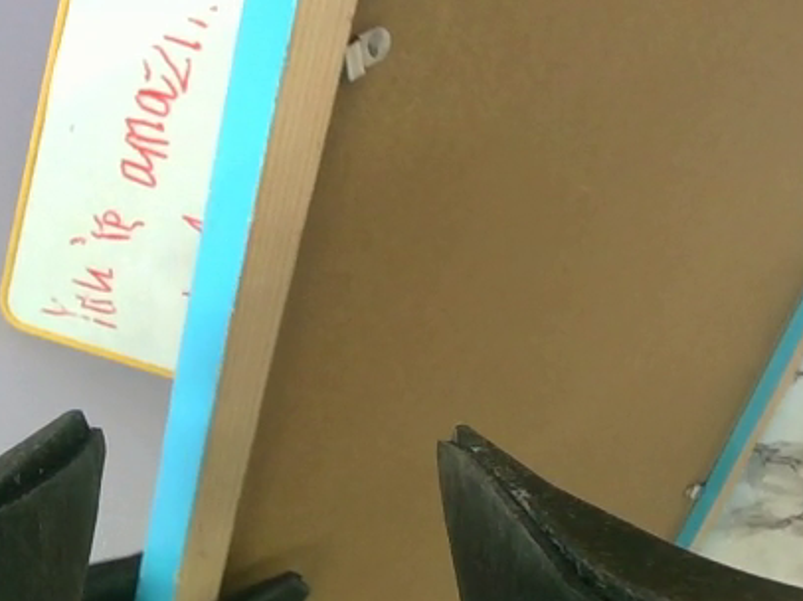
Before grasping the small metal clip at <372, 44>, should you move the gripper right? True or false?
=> True
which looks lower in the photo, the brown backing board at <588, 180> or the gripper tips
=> In the photo, the gripper tips appear lower than the brown backing board at <588, 180>.
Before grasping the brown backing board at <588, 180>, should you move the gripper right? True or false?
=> True
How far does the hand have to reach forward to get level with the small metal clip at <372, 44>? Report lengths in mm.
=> 80 millimeters forward.
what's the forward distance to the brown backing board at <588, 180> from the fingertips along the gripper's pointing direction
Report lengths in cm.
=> About 11.0 centimeters, forward only.
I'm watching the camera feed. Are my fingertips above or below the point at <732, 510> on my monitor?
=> In the picture, the fingertips are above the point at <732, 510>.
